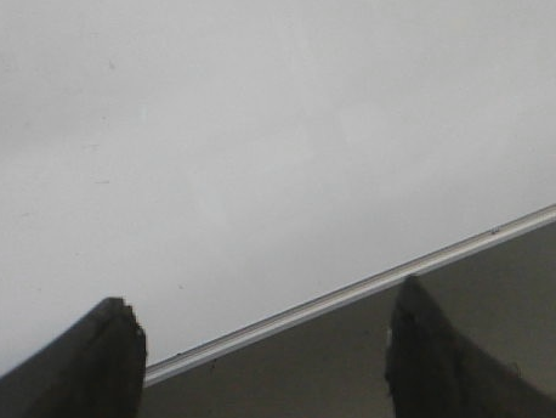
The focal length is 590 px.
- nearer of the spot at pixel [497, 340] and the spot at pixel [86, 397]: The spot at pixel [86, 397]
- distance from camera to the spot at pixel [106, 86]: 31.9 centimetres
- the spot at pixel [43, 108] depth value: 31.4 centimetres
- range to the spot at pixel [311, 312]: 46.2 centimetres
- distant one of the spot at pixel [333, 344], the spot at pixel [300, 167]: The spot at pixel [333, 344]
